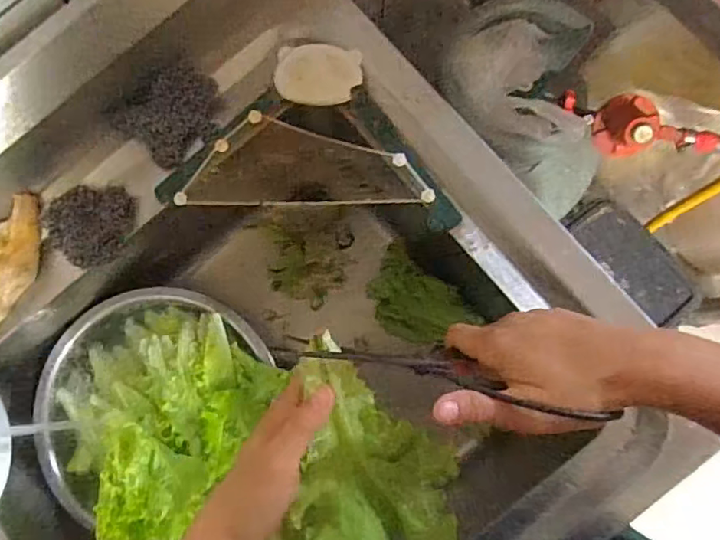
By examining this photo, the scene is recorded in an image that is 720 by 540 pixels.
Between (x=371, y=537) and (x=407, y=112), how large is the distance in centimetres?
36.9

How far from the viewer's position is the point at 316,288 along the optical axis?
0.765 metres

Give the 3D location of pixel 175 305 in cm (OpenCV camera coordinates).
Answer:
(-22.5, 4.3, 69.0)

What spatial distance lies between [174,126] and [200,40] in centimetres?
8.4

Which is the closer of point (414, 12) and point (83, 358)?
point (83, 358)

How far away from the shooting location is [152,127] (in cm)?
54.3

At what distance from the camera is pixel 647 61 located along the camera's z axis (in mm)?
957

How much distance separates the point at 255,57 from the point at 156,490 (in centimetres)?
45.2

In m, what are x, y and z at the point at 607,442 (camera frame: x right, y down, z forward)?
(0.210, 0.149, 0.543)

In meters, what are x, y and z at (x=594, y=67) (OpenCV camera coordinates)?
(0.380, -0.336, 1.024)

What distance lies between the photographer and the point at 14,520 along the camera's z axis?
2.038 feet

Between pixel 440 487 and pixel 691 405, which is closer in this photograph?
pixel 691 405

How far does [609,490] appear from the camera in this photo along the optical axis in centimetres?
54.0

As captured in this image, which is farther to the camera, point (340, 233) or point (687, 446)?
point (340, 233)

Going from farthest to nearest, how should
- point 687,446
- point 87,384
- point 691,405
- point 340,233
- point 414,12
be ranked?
point 414,12 → point 340,233 → point 87,384 → point 687,446 → point 691,405

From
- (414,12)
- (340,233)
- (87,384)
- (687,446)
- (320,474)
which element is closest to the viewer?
(320,474)

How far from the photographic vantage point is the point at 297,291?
762mm

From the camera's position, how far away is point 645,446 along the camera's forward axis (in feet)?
1.761

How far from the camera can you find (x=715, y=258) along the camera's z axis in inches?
44.96

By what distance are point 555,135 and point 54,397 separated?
626 mm

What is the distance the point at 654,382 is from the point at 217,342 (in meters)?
0.448

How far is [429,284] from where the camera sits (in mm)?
726

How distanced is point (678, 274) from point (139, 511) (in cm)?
88.8
